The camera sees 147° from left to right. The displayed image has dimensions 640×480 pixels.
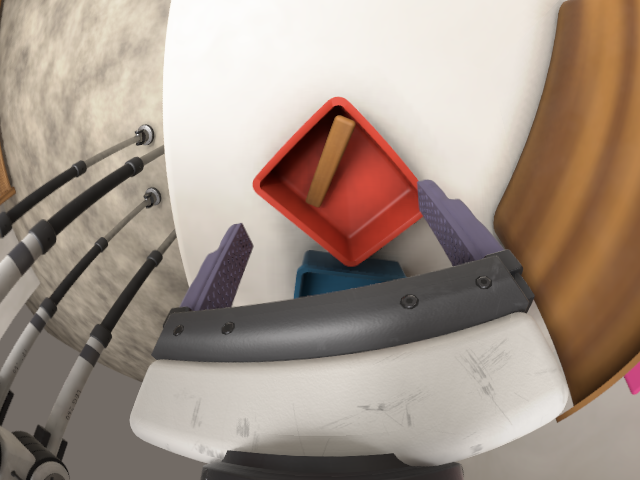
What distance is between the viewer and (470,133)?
0.17m

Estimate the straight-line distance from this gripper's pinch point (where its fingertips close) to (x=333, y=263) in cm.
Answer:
8.8

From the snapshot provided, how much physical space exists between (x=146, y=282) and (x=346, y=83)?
69.94 inches

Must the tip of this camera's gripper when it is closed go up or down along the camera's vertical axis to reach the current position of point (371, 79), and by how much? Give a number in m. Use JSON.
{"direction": "up", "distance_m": 0.104}

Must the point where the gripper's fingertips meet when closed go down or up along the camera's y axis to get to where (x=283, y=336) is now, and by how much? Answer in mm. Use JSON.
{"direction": "down", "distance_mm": 40}

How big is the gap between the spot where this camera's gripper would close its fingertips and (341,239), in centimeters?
7.4

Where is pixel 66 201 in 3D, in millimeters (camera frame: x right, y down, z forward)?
(-1691, -257, 1035)

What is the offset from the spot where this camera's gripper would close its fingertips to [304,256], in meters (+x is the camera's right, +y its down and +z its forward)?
(-0.021, 0.031, 0.087)

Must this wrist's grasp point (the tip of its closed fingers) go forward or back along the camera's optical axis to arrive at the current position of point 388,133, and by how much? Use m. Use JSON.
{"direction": "forward", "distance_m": 0.029}

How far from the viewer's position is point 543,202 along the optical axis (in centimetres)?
14.4

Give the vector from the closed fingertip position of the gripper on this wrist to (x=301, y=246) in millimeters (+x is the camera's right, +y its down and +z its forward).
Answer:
(-24, 22, 94)

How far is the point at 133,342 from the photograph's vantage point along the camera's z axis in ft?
6.51

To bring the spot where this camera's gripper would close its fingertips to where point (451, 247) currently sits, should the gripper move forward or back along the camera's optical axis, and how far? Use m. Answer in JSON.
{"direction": "back", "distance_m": 0.052}

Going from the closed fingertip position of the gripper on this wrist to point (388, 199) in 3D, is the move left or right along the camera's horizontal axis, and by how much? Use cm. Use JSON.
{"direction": "right", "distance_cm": 5.4}

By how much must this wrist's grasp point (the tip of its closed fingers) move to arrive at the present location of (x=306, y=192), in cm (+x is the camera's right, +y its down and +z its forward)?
(-1.7, -2.5, 5.8)

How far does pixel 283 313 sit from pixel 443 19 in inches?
8.76

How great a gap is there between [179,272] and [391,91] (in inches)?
59.14

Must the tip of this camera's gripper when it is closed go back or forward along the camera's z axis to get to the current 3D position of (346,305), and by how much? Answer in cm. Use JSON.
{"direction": "back", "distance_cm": 8.9}

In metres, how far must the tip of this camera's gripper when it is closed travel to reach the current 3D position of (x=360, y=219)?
0.08

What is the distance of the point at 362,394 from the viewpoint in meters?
0.04
